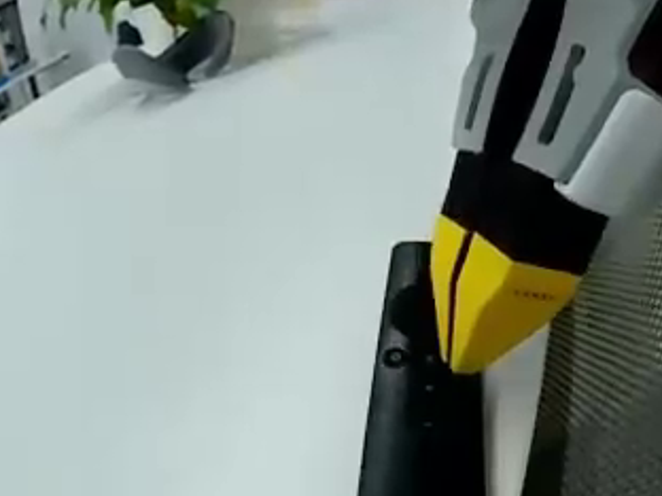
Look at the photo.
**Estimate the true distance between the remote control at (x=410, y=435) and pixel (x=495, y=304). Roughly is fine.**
0.04m

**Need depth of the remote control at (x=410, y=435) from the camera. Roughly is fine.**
0.11m

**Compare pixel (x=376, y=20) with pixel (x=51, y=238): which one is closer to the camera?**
Pixel (x=51, y=238)

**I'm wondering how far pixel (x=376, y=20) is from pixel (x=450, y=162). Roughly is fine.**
0.60m

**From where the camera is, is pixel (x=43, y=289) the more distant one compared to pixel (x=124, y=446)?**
Yes

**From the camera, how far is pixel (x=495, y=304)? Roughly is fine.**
0.11m

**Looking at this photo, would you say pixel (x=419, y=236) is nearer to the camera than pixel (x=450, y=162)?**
Yes

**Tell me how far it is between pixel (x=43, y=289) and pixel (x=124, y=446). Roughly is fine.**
0.15m

